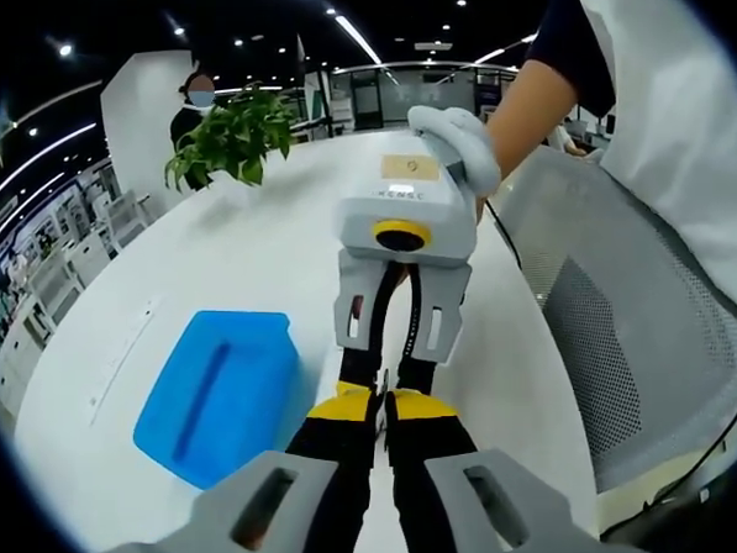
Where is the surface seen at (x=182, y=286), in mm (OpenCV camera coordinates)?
(-340, 20, 386)

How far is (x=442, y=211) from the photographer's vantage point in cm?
10.3

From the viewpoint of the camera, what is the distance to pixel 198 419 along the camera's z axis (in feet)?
0.622

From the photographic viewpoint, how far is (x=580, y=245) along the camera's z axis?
253 mm

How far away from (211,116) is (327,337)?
0.707 m

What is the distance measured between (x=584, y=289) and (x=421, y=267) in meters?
0.236

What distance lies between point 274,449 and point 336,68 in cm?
602.9

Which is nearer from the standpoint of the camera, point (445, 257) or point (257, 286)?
point (445, 257)

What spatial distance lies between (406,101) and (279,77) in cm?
274.9

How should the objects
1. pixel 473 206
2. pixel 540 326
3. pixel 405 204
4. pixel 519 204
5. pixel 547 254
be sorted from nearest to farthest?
pixel 405 204 < pixel 473 206 < pixel 540 326 < pixel 547 254 < pixel 519 204

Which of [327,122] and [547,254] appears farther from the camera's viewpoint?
[327,122]

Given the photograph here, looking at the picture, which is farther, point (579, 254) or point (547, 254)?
point (547, 254)

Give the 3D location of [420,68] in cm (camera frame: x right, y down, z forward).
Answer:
(106.0, -446.9, 420.0)

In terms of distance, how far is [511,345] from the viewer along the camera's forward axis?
0.223 m

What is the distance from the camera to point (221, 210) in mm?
689

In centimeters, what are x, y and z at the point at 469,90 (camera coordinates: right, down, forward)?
(223.3, -418.9, 444.2)

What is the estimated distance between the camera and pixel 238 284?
366mm

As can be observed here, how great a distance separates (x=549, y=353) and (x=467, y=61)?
21.431ft

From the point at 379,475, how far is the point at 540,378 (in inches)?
6.36

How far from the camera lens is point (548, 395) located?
17.1 centimetres

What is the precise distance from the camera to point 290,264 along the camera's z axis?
389 mm

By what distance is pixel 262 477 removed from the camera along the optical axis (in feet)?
0.148

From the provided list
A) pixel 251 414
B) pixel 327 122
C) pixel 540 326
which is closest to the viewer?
pixel 251 414
